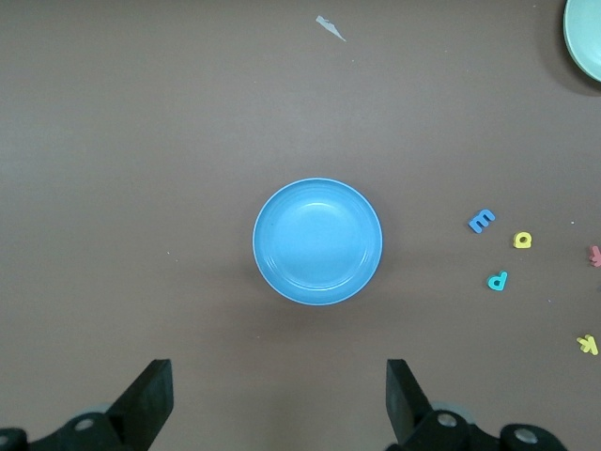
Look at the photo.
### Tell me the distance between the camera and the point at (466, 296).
approximately 58.1 centimetres

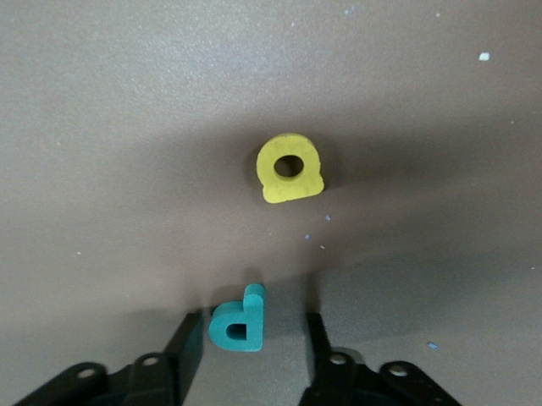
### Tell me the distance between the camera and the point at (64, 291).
approximately 15.1 centimetres

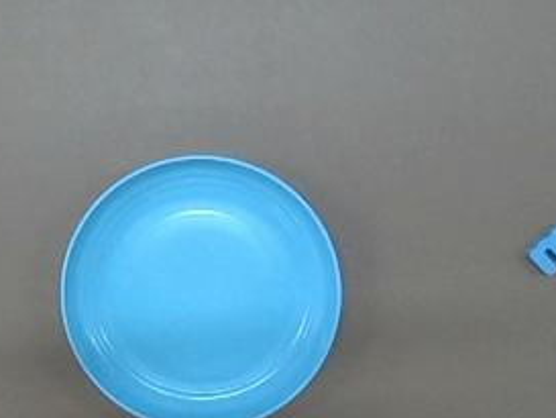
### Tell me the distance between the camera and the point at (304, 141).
approximately 57.4 centimetres

